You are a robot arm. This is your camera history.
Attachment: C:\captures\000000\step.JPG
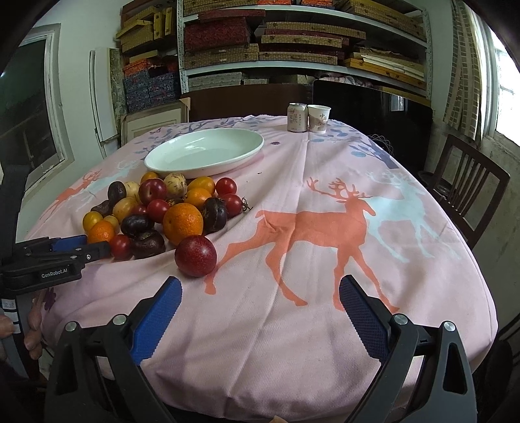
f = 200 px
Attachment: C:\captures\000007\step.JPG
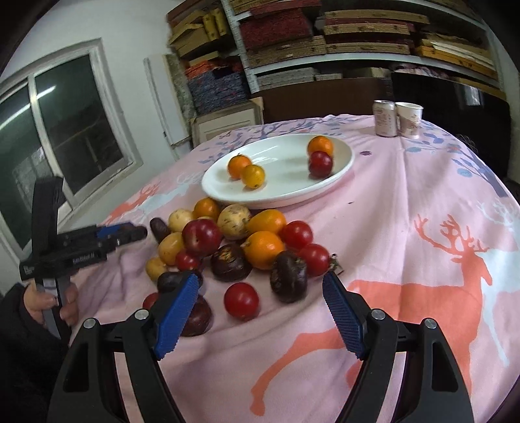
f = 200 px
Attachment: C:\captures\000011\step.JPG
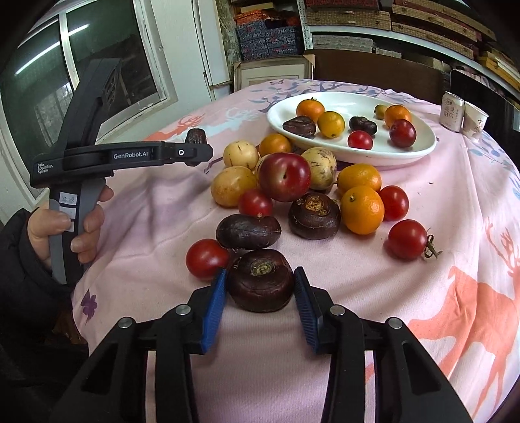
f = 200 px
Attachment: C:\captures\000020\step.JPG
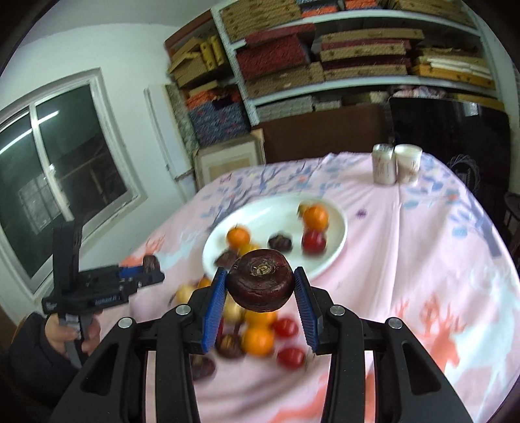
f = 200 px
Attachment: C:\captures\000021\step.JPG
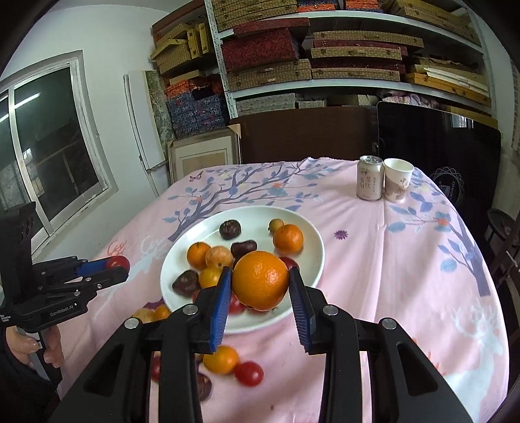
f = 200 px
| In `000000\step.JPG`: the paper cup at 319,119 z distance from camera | 52.7 cm. |
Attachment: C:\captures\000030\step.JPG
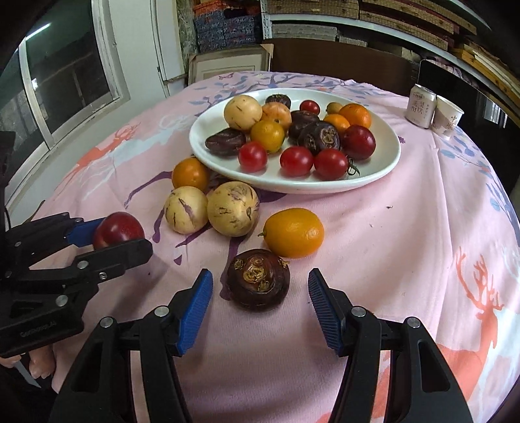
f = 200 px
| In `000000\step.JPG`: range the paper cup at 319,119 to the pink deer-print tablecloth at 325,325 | 56.6 cm. |
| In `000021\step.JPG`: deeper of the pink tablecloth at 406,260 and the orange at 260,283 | The pink tablecloth. |
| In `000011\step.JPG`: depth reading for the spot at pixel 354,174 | 15.2 cm. |
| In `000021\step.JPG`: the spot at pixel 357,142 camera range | 100.9 cm. |
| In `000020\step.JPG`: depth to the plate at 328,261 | 24.8 cm. |
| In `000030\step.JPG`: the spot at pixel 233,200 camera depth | 13.5 cm. |
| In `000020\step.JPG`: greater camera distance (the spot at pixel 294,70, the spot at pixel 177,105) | The spot at pixel 177,105. |
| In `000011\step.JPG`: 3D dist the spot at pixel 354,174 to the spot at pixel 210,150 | 14.0 cm. |
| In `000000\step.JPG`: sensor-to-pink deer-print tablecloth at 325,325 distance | 13.0 cm. |
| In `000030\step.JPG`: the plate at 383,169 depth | 14.7 cm. |
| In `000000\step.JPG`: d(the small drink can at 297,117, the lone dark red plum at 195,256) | 53.6 cm. |
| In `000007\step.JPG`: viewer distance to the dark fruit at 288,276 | 14.1 cm. |
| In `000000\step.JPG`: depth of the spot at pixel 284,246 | 20.1 cm. |
